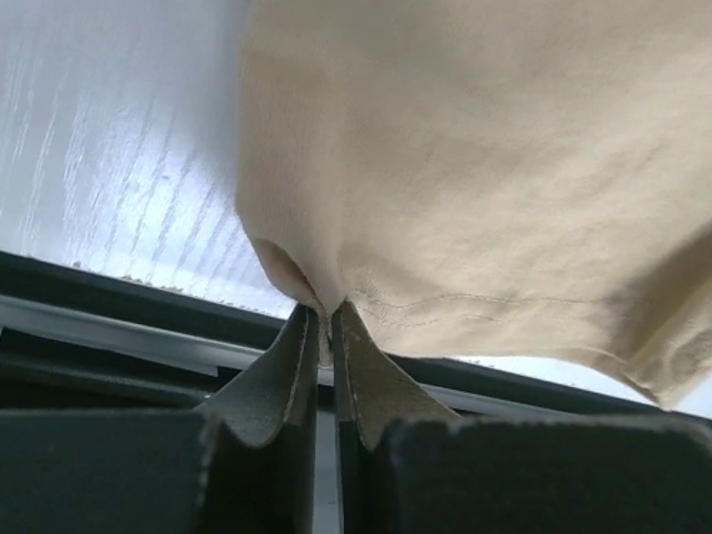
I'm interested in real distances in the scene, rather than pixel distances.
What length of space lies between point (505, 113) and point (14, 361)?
0.14 meters

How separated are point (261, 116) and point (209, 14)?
0.02m

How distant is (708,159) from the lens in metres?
0.14

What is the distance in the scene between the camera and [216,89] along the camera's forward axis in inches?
4.11

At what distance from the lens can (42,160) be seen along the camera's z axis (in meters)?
0.11

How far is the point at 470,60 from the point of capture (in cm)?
10.6

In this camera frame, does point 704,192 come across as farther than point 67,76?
Yes

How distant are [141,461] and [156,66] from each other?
87 millimetres

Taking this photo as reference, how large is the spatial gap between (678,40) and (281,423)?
10.7cm

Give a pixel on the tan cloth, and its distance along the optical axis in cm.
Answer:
(514, 112), 11.7 cm

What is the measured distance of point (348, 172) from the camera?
0.12 m

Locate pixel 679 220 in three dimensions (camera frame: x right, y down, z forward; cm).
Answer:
(8.5, -1.2, 14.9)

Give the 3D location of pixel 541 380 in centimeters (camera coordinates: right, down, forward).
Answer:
(6.7, 4.2, 21.0)

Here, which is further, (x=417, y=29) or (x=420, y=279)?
(x=420, y=279)

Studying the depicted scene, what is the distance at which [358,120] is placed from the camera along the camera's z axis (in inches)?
4.43

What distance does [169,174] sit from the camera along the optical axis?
11.7 cm

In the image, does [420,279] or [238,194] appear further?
[420,279]

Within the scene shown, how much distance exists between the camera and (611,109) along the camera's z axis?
0.399 ft
